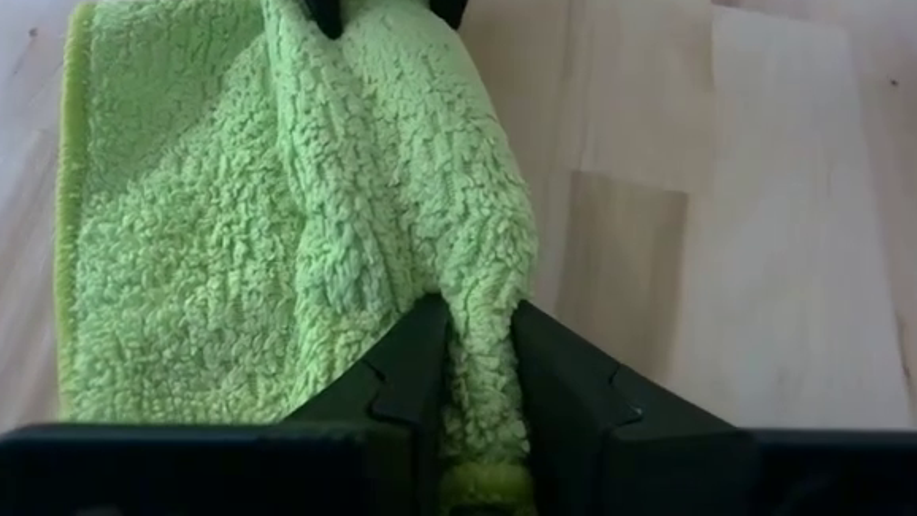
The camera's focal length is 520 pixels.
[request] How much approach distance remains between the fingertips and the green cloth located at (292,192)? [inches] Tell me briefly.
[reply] Approximately 1.0 inches.
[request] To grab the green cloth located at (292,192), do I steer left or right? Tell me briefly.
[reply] From what I can see, left.
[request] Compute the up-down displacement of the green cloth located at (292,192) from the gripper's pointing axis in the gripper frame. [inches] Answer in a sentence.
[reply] That's 0.9 inches up, gripper frame.
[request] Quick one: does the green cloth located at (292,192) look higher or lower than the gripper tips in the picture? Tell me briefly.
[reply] The green cloth located at (292,192) is higher in the picture.
